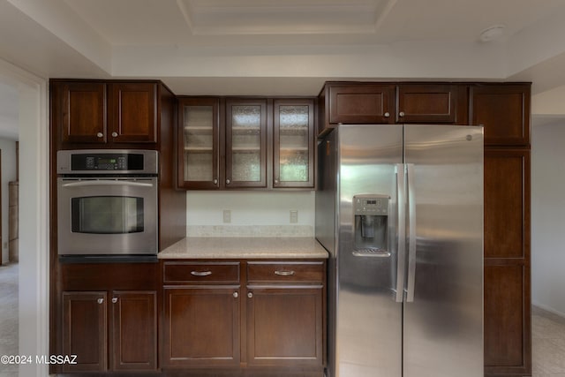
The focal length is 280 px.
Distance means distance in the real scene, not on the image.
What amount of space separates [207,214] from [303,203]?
0.93m

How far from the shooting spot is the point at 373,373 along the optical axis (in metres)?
1.77

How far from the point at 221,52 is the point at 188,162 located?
3.05 ft

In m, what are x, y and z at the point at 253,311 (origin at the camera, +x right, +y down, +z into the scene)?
(-0.21, 0.88, 1.98)

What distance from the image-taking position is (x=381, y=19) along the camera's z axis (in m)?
1.63

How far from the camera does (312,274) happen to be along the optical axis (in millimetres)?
1997

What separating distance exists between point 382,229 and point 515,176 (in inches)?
43.6

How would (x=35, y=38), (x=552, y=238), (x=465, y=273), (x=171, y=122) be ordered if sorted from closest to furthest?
(x=35, y=38)
(x=465, y=273)
(x=171, y=122)
(x=552, y=238)

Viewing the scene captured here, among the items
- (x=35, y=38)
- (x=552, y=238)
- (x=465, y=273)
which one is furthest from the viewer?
(x=552, y=238)

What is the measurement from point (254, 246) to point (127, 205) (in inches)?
38.6

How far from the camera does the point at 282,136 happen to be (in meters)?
2.38

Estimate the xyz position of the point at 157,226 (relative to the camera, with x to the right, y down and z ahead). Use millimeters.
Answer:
(-907, 276, 2002)

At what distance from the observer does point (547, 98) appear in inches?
98.4

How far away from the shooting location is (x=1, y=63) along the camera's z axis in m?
1.66

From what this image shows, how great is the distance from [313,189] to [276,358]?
132 centimetres

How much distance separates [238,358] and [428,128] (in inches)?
80.7

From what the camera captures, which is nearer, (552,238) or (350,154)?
(350,154)

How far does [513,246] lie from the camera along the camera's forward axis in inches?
79.0

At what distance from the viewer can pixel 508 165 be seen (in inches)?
79.0

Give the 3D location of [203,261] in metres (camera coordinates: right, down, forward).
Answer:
(-0.57, 0.53, 1.99)

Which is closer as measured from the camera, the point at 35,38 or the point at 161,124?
the point at 35,38

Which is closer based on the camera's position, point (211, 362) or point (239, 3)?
point (239, 3)

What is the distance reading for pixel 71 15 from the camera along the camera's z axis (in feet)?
5.05
